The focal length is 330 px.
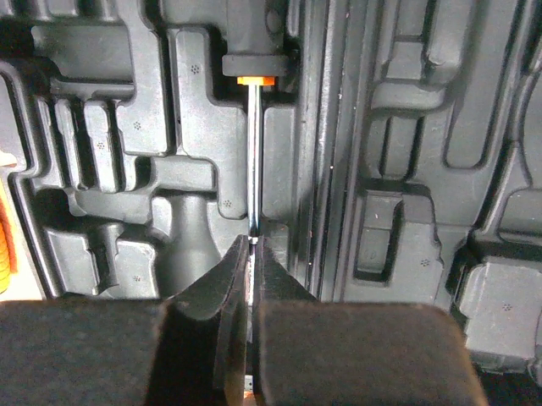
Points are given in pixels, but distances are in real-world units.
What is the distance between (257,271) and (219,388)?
4.0 cm

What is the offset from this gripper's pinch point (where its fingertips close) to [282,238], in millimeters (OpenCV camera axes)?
(12, -3, -7)

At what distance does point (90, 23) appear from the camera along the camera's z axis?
5.06 inches

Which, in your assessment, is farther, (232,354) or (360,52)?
(360,52)

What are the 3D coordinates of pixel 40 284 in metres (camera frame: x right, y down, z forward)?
(-0.126, 0.046, 0.180)

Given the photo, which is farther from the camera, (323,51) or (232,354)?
(323,51)

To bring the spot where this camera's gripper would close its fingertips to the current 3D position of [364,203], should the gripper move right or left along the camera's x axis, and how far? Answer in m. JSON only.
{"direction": "right", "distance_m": 0.044}

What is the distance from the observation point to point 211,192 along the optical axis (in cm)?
15.3

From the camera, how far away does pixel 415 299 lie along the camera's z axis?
0.14 m

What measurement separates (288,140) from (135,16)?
0.07m

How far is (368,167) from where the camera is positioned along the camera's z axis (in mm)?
130

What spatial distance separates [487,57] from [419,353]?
0.12 meters

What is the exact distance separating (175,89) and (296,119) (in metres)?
0.05

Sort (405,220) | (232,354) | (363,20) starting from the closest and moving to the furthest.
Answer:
(232,354), (363,20), (405,220)

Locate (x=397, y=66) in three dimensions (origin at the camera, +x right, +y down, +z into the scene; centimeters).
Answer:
(4.4, -4.6, 11.1)

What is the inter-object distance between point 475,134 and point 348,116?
48 mm

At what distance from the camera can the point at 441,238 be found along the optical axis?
5.35 inches

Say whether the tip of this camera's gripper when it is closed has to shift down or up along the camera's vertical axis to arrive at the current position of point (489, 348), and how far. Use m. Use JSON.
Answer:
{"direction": "down", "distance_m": 0.046}

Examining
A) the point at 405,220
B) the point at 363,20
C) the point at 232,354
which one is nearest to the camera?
the point at 232,354

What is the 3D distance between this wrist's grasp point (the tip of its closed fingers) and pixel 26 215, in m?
0.12

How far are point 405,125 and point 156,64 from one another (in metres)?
0.10

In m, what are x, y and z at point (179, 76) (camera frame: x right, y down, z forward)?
(-0.034, -0.048, 0.126)

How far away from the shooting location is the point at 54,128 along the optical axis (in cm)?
14.5

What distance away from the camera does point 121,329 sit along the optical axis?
0.03 meters

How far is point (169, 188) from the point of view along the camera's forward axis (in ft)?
0.52

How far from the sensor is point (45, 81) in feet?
0.47

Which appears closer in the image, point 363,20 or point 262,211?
point 363,20
